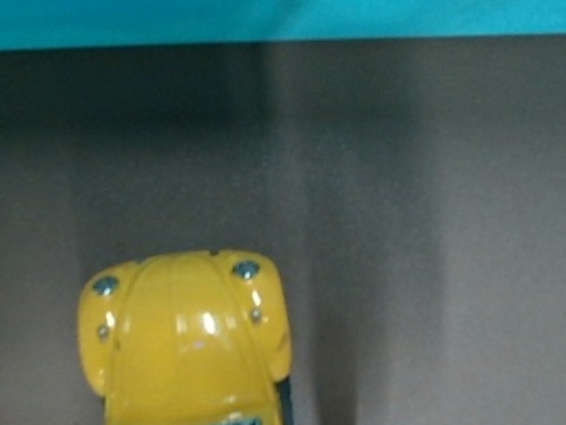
**Estimate the distance between the camera and the point at <130, 218>. Measure in m. Return JSON.**
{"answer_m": 0.161}

**Find the distance between the point at <480, 216> and the camera. Measure in m. Return JSON.**
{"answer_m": 0.167}

**Give me the range from the camera to the point at <295, 223>. Measure in m. Return JSON.**
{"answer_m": 0.164}

